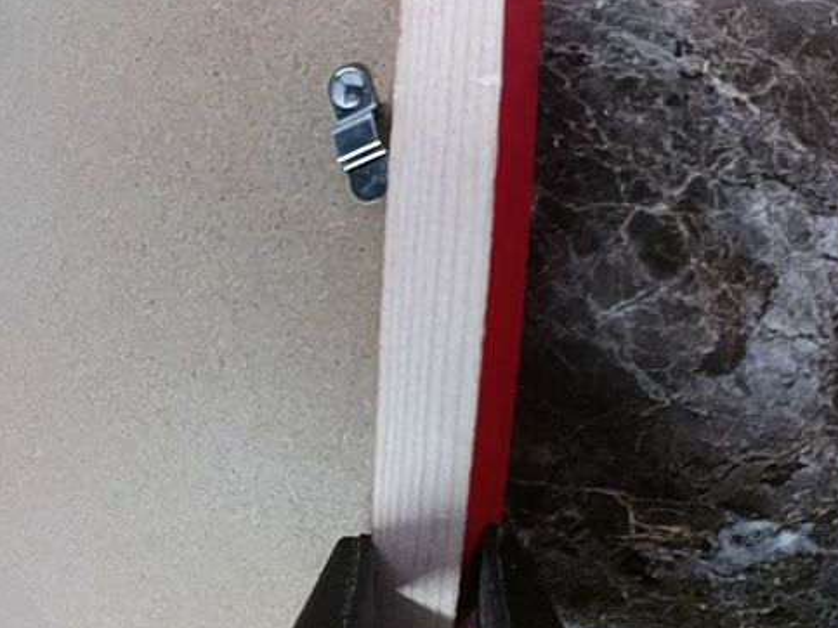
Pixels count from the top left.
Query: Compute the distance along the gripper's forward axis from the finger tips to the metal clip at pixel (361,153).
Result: 3.3 cm
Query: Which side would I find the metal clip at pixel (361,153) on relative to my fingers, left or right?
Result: left
